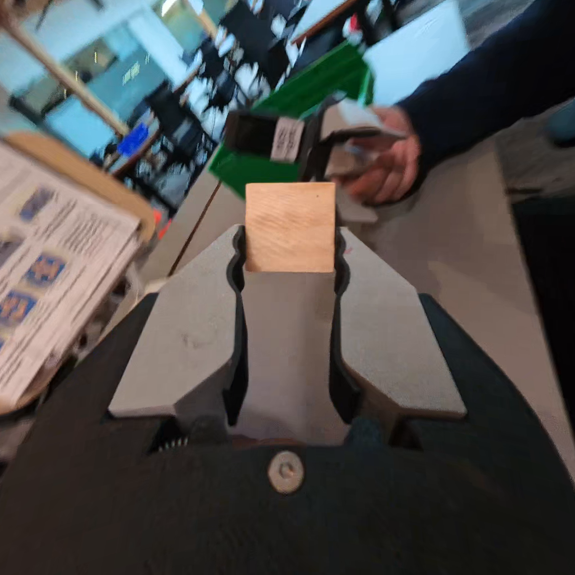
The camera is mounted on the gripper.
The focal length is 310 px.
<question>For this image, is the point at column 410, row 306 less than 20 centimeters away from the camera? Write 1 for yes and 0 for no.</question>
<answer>1</answer>
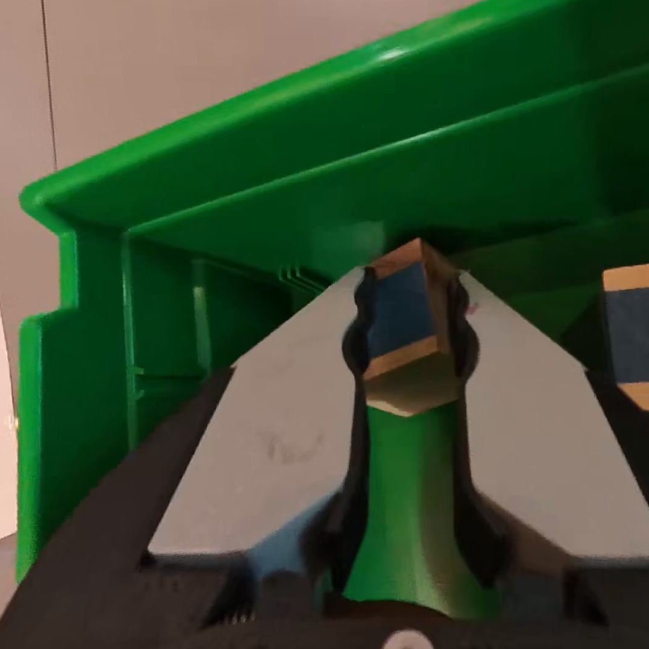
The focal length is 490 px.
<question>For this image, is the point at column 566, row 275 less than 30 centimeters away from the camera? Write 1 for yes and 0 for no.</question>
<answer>1</answer>
